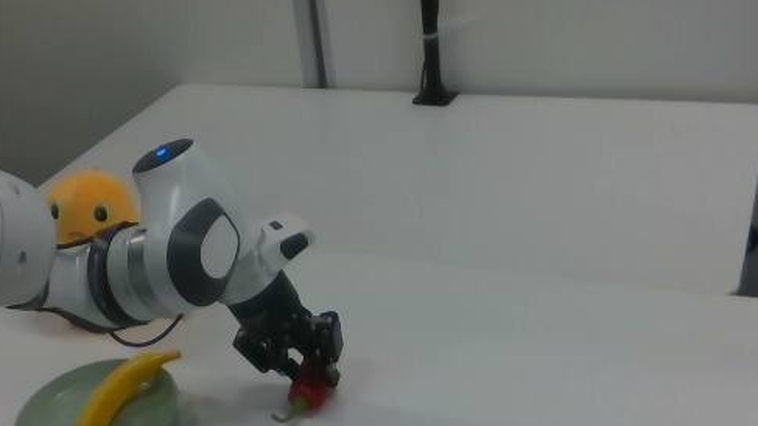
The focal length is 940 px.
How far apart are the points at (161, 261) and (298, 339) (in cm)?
24.8
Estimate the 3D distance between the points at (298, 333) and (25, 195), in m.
0.434
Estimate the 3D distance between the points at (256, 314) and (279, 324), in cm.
3.0
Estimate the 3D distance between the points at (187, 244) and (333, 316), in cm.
24.2
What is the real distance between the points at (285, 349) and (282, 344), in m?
0.008
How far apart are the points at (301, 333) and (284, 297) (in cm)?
5.6
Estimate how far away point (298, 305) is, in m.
1.052
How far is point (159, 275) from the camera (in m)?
0.876
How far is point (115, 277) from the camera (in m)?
0.899
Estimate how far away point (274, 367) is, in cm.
113.1
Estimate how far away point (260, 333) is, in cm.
104.3
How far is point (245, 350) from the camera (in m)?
1.114
